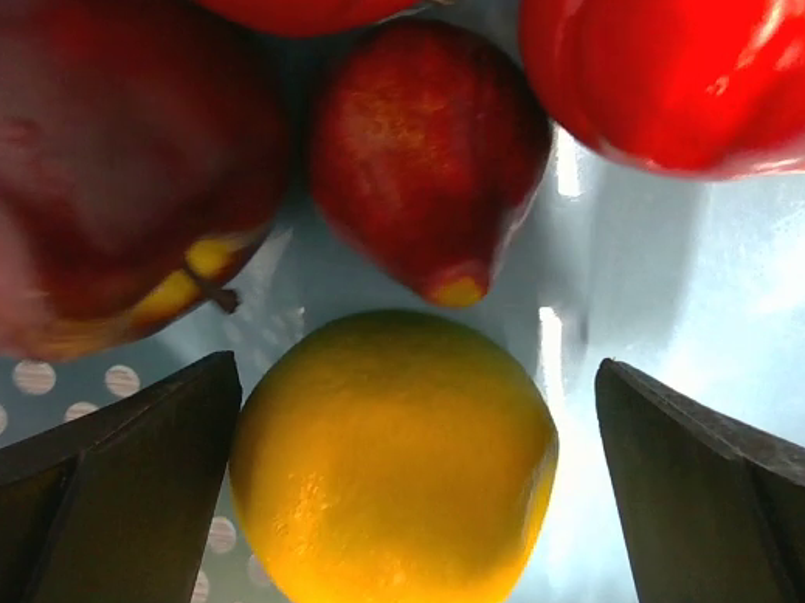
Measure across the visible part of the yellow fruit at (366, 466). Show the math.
Actual size ≈ 6.6 cm
Opposite edges: (237, 434), (544, 511)
Size in the image = sqrt((544 - 237)^2 + (511 - 434)^2) = 317 px
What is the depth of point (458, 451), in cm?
11.5
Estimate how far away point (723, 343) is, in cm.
15.8
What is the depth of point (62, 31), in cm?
7.9
